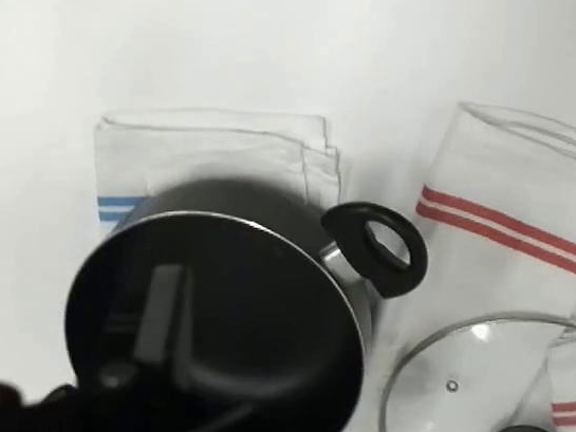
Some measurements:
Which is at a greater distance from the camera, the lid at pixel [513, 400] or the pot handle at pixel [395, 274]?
The lid.
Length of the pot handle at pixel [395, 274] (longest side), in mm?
Around 78 mm.
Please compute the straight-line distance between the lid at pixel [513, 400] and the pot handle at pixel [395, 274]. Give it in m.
Around 0.236 m.
